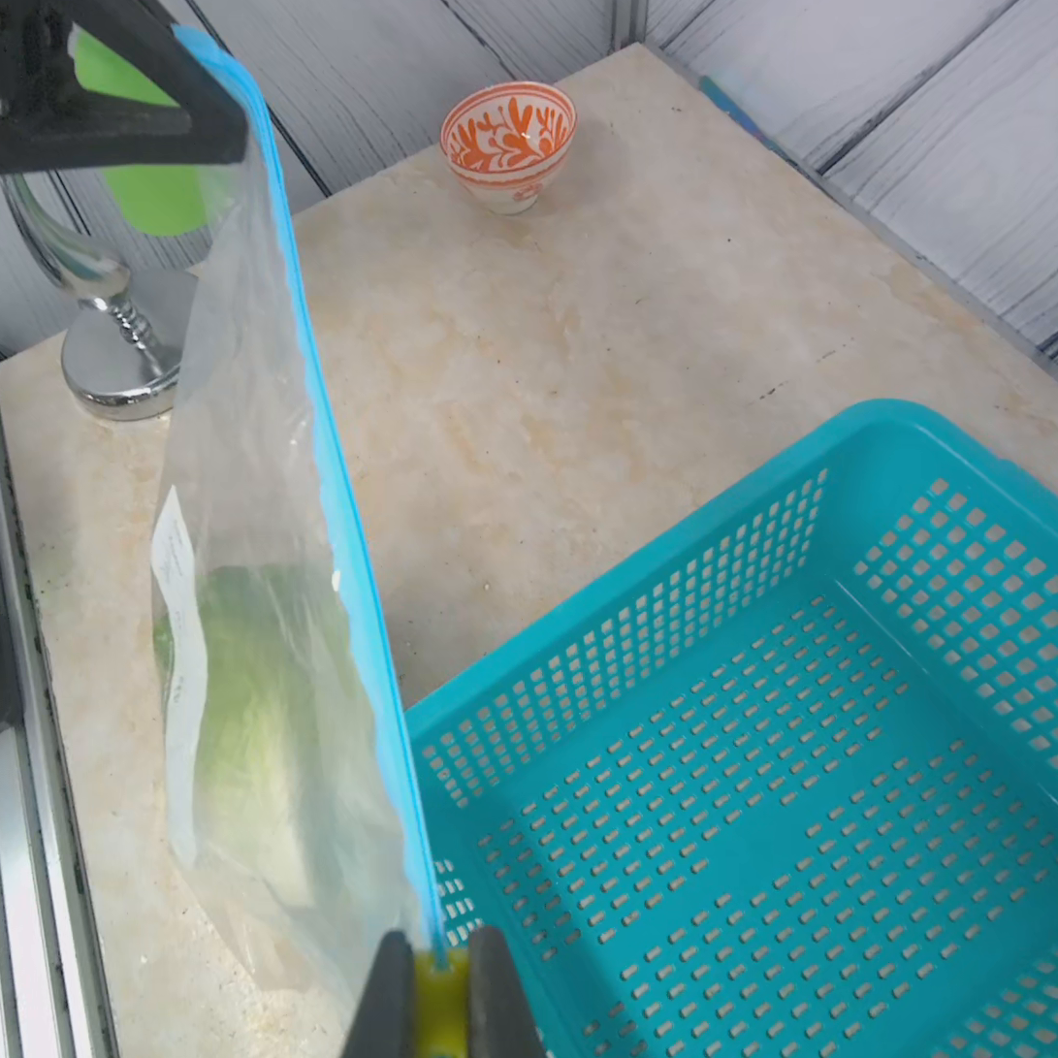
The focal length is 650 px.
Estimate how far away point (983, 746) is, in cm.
33.4
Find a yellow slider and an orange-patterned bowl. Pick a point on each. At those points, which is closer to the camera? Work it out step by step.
Yellow slider: pixel (438, 998), depth ≈ 8.6 cm
Orange-patterned bowl: pixel (508, 144), depth ≈ 54.5 cm
Compare the depths: 8.6 < 54.5
Closer: yellow slider
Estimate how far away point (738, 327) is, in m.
0.489
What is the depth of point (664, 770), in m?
0.361
